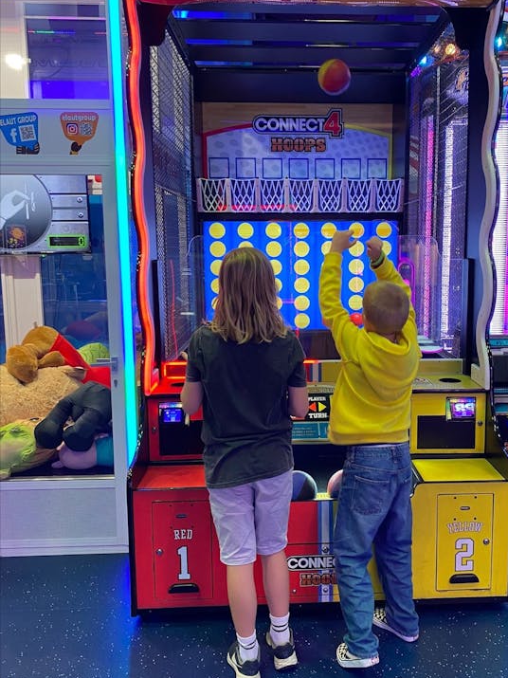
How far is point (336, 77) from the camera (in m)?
3.459
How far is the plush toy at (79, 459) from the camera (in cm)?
324.2
